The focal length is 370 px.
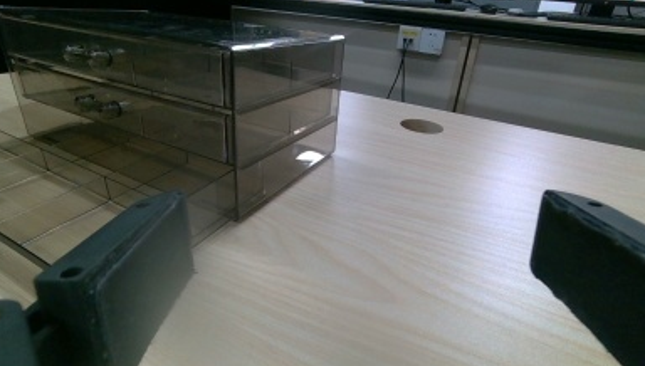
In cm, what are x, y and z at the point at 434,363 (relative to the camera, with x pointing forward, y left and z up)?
(15.0, -4.6, -7.4)

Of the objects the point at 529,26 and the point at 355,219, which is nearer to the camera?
the point at 355,219

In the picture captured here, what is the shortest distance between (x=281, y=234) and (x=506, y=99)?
3.693 ft

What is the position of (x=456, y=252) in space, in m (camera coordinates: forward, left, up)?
(0.215, -0.079, -0.041)

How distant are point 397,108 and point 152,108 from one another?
0.314 metres

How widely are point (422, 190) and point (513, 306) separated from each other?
0.116 metres

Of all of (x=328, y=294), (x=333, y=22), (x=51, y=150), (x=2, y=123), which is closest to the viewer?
(x=328, y=294)

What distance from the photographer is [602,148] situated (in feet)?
1.245

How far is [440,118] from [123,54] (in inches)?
13.38

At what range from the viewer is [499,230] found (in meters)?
0.237

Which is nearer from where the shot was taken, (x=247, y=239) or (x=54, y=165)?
(x=247, y=239)

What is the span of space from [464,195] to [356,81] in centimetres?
114.7

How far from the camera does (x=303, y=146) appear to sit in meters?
0.277

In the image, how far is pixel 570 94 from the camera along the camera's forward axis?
1039 mm

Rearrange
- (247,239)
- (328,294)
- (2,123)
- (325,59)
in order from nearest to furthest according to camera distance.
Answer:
(328,294) < (247,239) < (325,59) < (2,123)

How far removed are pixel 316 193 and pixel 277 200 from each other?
0.029 meters

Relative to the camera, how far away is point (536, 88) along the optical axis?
3.529ft

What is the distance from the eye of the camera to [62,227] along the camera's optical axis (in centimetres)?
21.0

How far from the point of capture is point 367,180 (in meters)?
0.289

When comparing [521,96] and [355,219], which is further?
[521,96]

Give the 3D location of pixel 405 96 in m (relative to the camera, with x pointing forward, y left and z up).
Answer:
(1.289, -0.296, 0.308)

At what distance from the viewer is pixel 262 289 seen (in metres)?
0.182

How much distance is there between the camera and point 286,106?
24.3 centimetres
